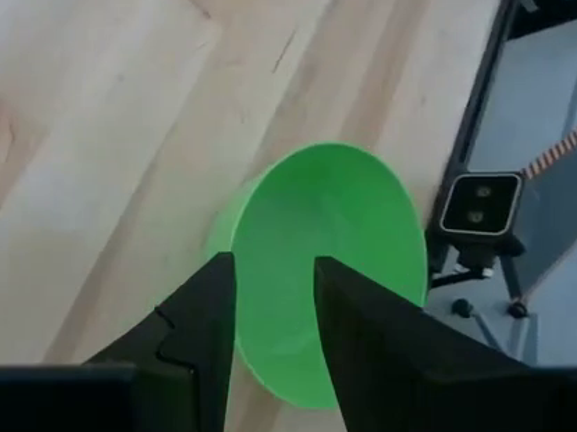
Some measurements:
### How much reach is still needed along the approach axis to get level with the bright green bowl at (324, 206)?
Approximately 138 mm

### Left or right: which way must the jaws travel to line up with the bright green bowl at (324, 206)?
Right

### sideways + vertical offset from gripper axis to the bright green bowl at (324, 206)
Right by 39 mm / down by 36 mm

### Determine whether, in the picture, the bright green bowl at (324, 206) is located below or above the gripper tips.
Above

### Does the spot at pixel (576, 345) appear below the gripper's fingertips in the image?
Yes

